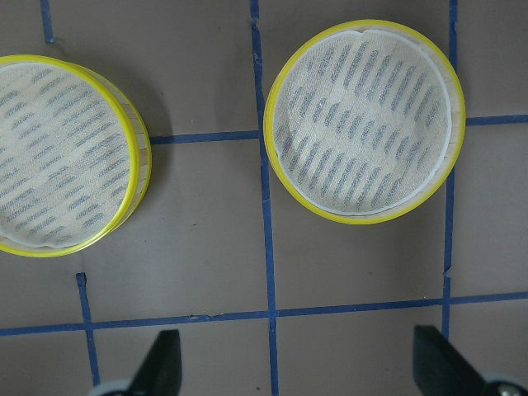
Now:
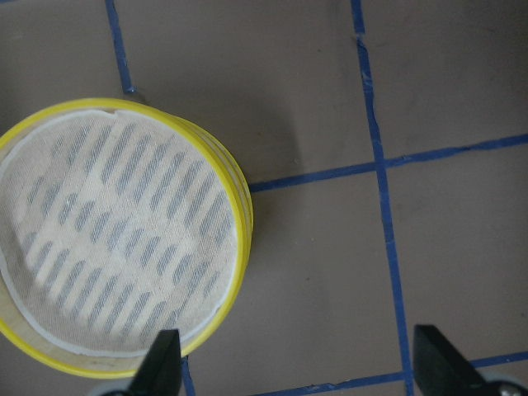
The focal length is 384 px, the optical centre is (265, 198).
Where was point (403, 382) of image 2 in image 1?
[267, 319]
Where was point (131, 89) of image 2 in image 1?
[51, 40]
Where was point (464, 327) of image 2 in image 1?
[322, 278]
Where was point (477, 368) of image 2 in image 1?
[328, 313]
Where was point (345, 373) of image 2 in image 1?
[220, 307]
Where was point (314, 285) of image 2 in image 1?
[200, 230]
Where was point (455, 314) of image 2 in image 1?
[315, 267]
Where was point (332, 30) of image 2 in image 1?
[232, 12]
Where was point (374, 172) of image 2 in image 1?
[258, 140]
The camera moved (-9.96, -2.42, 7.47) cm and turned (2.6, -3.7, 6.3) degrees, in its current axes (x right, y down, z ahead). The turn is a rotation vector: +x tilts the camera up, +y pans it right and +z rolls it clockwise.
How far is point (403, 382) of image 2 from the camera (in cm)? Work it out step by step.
Match in image 1: (267, 319)
Lens distortion: small
With the camera's turn undone = (267, 319) rotated by (-2.6, 3.7, -6.3) degrees = (307, 337)
Disparity in x = 307 − 403 = -96 px
Pixels from centre = 307 − 265 = 42 px
Depth = (focal length × move right − pixels from centre × move ahead) ÷ disparity = (384 × (-9.96) − 42 × 7.47) ÷ (-96) = (-3824.64 − 313.74) ÷ (-96) = -4138.38 ÷ (-96) = 43.1 cm
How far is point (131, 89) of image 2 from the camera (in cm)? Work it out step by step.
Match in image 1: (51, 40)
Lens distortion: small
With the camera's turn undone = (51, 40) rotated by (-2.6, 3.7, -6.3) degrees = (71, 87)
Disparity in x = 71 − 131 = -60 px
Pixels from centre = 71 − 265 = -194 px
Depth = (focal length × move right − pixels from centre × move ahead) ÷ disparity = (384 × (-9.96) − (-194) × 7.47) ÷ (-60) = (-3824.64 − (-1449.18)) ÷ (-60) = -2375.46 ÷ (-60) = 39.6 cm
